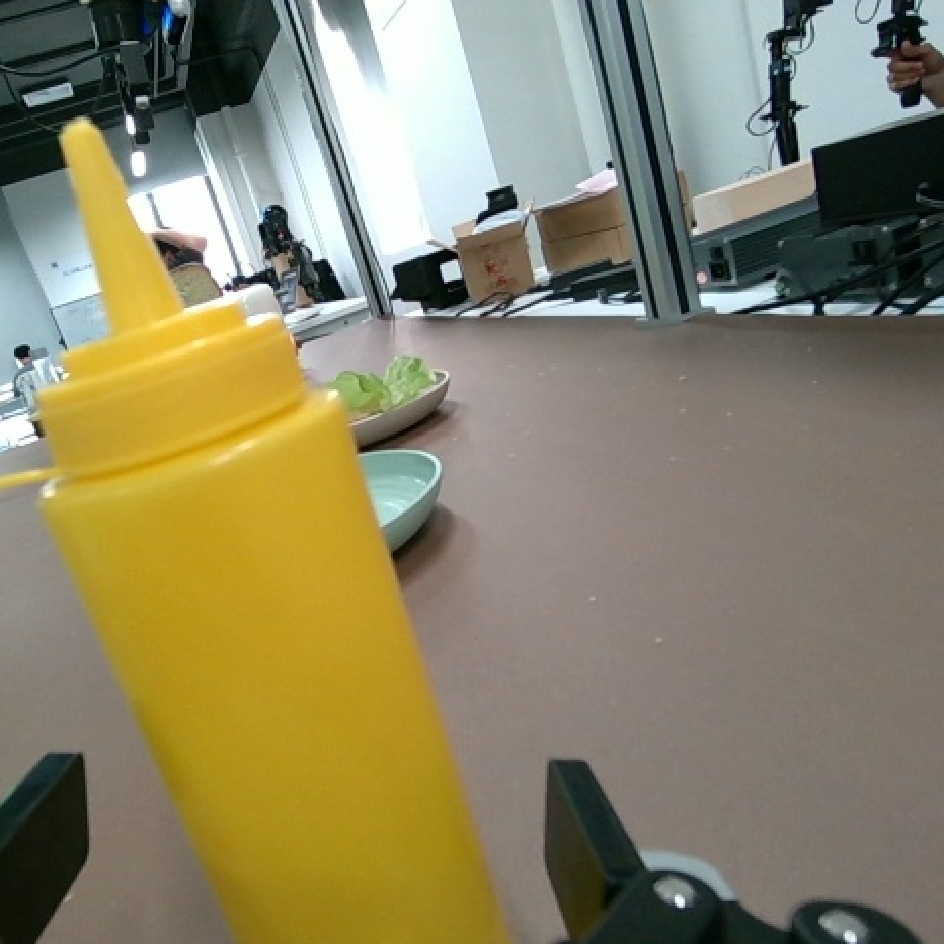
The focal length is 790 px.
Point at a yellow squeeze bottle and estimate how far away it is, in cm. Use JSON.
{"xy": [205, 507], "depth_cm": 9.9}
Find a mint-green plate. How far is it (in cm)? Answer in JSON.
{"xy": [404, 477], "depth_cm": 50.2}
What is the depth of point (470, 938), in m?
0.128
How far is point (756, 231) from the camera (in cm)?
86.2
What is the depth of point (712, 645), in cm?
25.7
